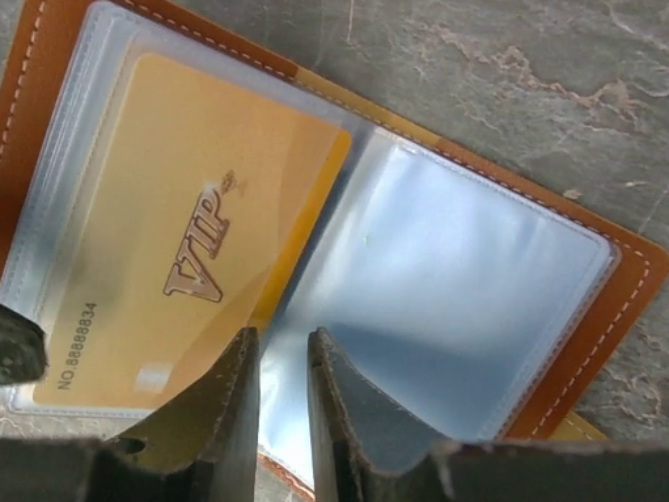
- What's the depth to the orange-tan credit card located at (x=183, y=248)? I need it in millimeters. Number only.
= 133
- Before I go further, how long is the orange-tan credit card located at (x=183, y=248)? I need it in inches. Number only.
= 3.3
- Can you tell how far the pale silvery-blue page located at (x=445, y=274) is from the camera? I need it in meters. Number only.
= 0.140
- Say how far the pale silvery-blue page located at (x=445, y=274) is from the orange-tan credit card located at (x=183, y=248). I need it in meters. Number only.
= 0.064
